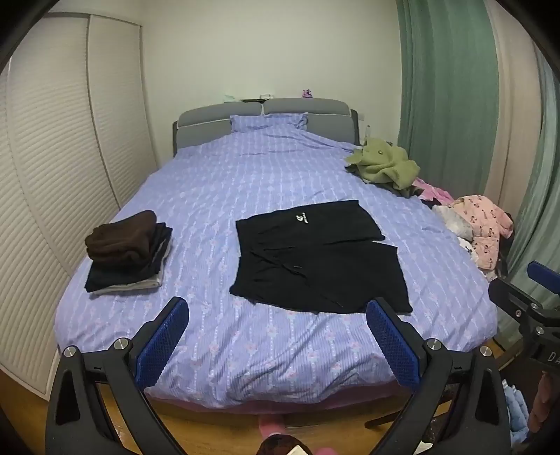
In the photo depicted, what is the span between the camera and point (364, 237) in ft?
2.33

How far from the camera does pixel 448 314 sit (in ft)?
1.48

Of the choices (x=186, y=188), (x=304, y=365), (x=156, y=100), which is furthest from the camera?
(x=156, y=100)

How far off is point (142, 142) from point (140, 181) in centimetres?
46.0

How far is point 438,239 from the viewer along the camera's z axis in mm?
699

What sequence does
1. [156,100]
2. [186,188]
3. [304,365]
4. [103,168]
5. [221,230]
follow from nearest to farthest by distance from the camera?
1. [304,365]
2. [221,230]
3. [186,188]
4. [103,168]
5. [156,100]

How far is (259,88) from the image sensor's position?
1837 mm

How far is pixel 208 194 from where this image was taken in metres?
1.01

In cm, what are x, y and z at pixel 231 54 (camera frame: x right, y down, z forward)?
(-47.0, -187.1, 157.7)

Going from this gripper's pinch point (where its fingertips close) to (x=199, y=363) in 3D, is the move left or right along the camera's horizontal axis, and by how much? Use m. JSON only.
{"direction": "left", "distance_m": 0.186}

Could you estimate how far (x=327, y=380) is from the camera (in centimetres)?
39.9

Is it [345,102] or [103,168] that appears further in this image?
[345,102]

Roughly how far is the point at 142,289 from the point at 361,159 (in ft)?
3.89

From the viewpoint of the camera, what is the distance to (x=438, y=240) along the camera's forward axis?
0.69m

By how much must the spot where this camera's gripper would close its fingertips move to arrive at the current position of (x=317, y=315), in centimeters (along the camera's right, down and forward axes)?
(10.0, 16.2, 37.4)

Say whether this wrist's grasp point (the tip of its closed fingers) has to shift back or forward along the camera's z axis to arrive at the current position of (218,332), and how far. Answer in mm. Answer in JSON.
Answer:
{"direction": "forward", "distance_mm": 348}

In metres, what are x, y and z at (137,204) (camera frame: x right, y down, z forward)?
(-0.780, -0.181, 1.007)

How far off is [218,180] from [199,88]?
1506mm

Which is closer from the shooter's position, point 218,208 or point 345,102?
point 218,208

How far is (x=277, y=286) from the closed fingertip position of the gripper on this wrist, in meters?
0.44

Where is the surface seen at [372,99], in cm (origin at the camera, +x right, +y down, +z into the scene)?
(104.5, -151.1, 183.4)

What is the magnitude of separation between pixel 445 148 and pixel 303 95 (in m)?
1.49

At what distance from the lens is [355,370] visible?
405 millimetres

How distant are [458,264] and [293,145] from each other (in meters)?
1.36

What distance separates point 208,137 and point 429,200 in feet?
6.15

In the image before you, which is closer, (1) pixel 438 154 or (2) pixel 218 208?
(2) pixel 218 208

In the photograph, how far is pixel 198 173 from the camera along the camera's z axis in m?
1.26
